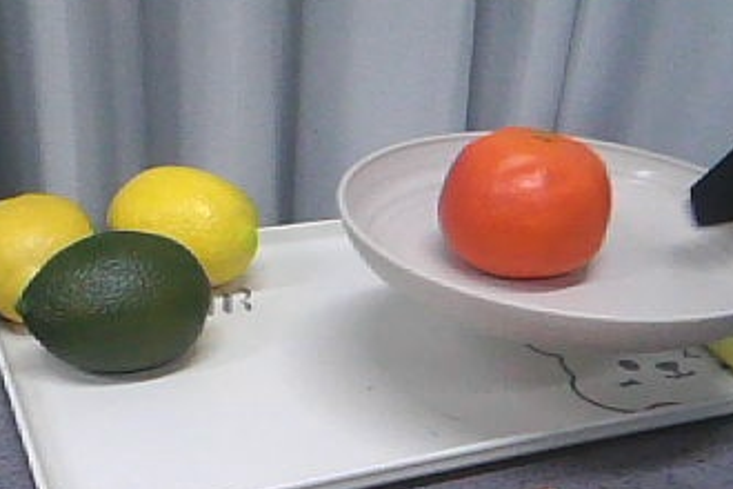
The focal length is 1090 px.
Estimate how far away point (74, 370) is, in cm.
50.9
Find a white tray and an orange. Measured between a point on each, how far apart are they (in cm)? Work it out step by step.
White tray: at (323, 385), depth: about 50.1 cm
Orange: at (527, 196), depth: about 43.6 cm
Difference across the image: about 11.0 cm
Depth difference = 50.1 - 43.6 = 6.5 cm
Distance = sqrt(difference across the image^2 + depth difference^2) = sqrt(11.0^2 + 6.5^2) = 12.8 cm
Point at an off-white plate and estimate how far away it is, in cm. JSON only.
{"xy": [669, 283], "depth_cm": 46.8}
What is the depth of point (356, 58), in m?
0.67
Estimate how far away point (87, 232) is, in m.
0.54
